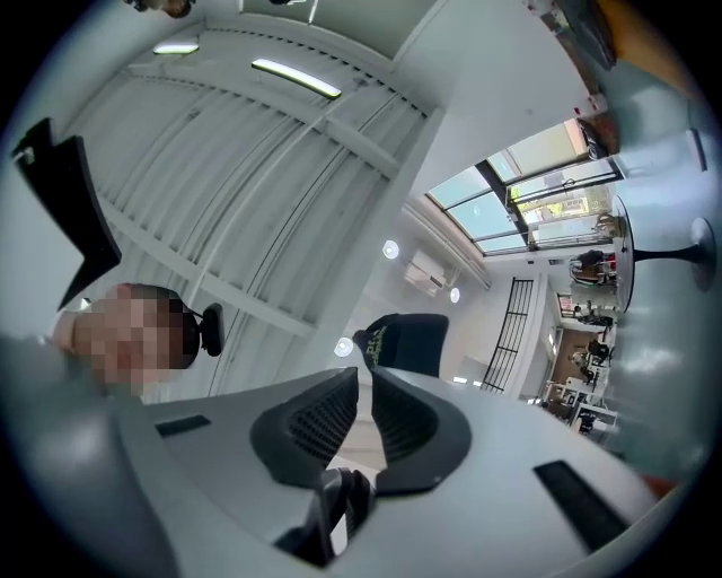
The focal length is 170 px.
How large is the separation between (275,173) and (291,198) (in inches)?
13.46

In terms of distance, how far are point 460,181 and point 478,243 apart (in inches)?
108.15

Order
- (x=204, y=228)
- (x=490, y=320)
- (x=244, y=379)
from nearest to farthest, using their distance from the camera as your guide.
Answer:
(x=204, y=228) < (x=244, y=379) < (x=490, y=320)

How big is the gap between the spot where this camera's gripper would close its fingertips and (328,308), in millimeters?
1389

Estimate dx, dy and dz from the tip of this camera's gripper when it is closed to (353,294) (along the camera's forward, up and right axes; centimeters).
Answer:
(143.4, -3.6, -5.0)

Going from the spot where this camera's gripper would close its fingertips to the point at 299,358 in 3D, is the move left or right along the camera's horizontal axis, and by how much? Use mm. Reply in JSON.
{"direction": "left", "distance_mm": 556}

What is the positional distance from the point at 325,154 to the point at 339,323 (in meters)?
1.875

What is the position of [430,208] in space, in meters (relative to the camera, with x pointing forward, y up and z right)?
(4.832, 2.379, 2.202)

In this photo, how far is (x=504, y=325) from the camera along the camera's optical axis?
495.4 centimetres

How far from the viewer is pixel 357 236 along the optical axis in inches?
71.60

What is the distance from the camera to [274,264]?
1514mm

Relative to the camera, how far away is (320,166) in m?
1.650

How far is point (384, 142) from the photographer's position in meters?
1.935

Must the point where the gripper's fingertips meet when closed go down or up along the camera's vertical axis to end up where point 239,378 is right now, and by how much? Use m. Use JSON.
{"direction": "down", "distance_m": 0.900}

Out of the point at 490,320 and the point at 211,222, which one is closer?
the point at 211,222

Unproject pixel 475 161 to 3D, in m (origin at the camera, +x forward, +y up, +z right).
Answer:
(2.659, 2.534, 2.392)

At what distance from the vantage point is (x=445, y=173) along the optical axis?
129.96 inches

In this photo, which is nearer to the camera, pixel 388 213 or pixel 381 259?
pixel 388 213

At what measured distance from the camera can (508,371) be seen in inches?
164.66

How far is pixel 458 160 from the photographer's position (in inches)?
111.62

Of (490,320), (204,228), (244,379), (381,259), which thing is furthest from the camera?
(490,320)

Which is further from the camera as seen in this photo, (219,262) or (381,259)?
(381,259)

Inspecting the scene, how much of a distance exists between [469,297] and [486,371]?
2959 millimetres

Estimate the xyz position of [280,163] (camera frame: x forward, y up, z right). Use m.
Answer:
(1.490, 1.295, -0.849)

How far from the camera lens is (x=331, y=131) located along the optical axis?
1.580 m

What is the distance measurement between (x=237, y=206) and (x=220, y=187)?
0.287 metres

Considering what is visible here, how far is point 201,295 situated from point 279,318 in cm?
82.8
